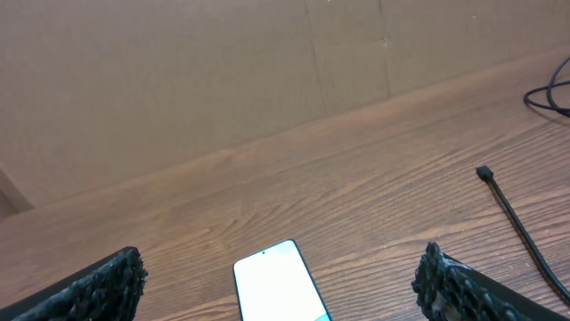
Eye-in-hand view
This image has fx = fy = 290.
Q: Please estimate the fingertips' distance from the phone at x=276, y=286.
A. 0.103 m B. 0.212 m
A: B. 0.212 m
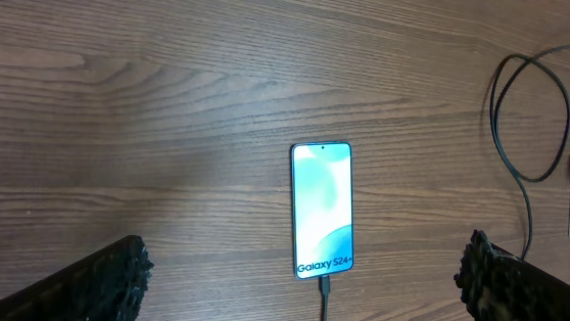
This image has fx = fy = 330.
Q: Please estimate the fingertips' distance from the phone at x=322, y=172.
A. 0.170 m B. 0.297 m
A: B. 0.297 m
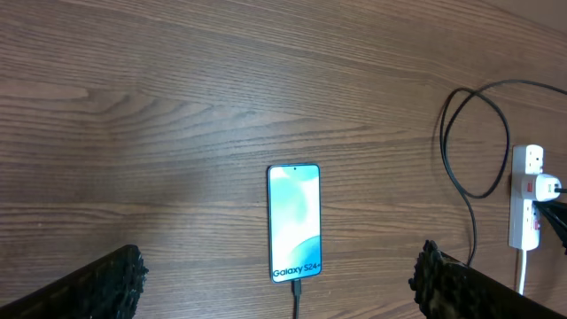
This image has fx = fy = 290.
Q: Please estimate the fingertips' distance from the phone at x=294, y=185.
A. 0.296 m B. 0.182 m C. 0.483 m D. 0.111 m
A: A. 0.296 m
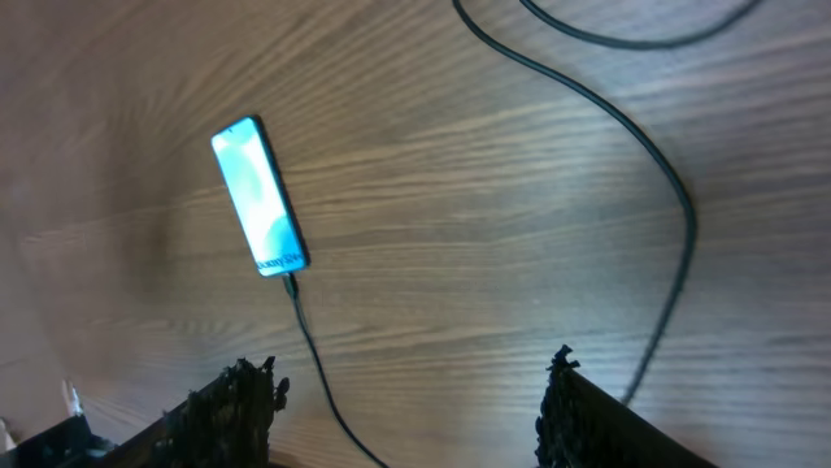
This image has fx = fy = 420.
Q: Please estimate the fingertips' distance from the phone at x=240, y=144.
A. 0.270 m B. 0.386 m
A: B. 0.386 m
